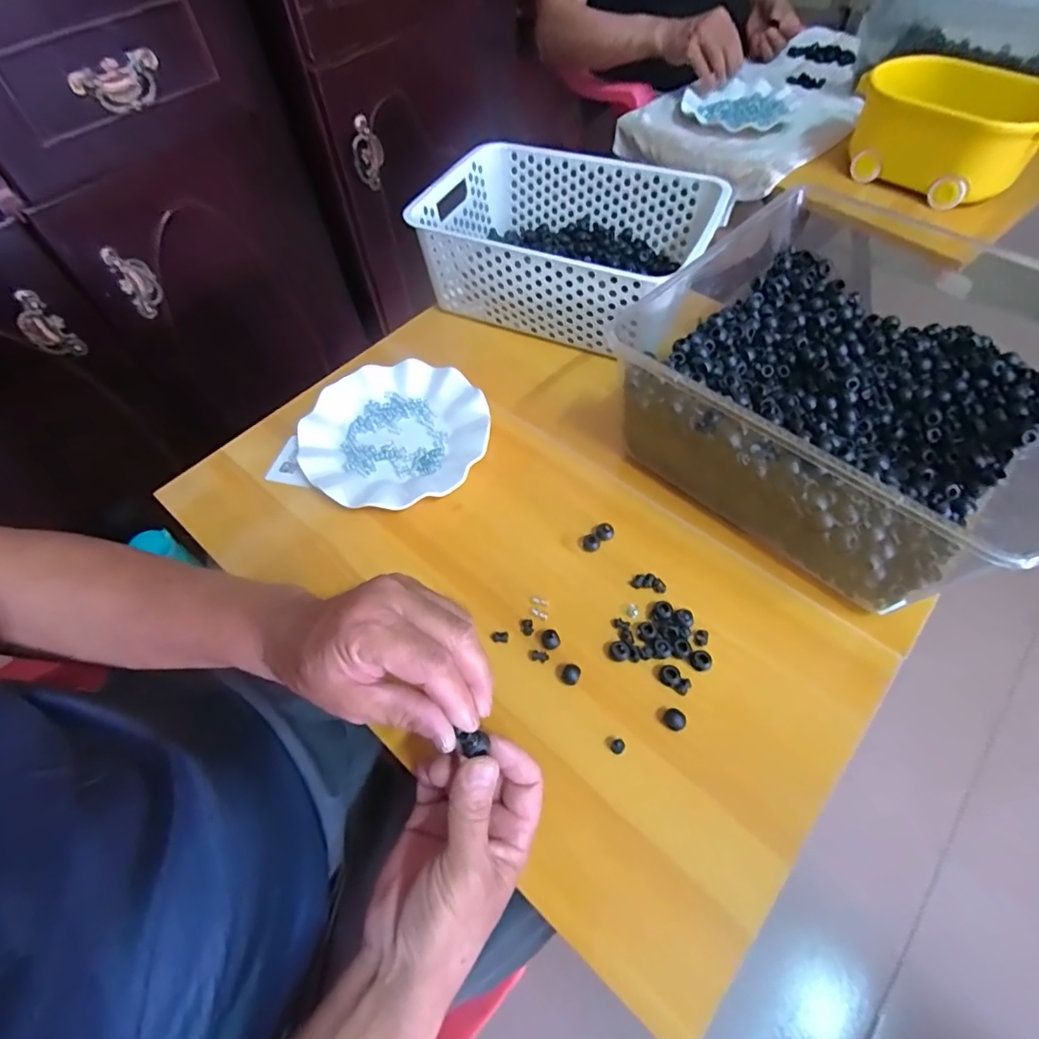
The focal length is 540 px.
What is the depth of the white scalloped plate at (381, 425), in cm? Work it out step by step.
Opposite edges: (296, 436), (489, 436)
Physical size ≈ 19.3 cm
Size in pixels = 489 − 296 = 193 px
Distance = focal length × physical size / size in pixels = 540 × 19.3 / 193 = 54.0 cm
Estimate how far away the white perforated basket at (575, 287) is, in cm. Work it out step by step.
Opposite edges: (405, 210), (694, 260)
Physical size ≈ 34.0 cm
Size in pixels = √((694 − 405)² + (260 − 210)²) = 293 px
Distance = focal length × physical size / size in pixels = 540 × 34.0 / 293 = 62.7 cm
